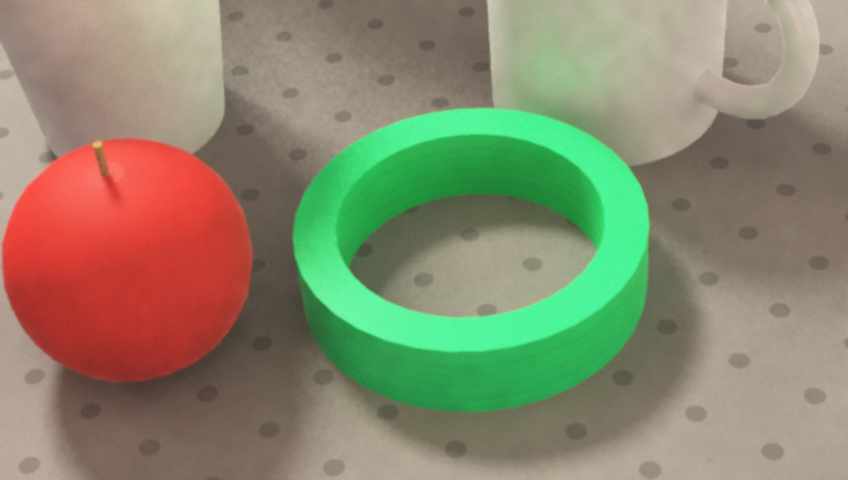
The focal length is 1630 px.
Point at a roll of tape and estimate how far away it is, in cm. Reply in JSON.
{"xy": [487, 346], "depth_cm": 42.4}
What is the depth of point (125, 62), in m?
0.486
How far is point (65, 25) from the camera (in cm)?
47.3
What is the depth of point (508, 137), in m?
0.485
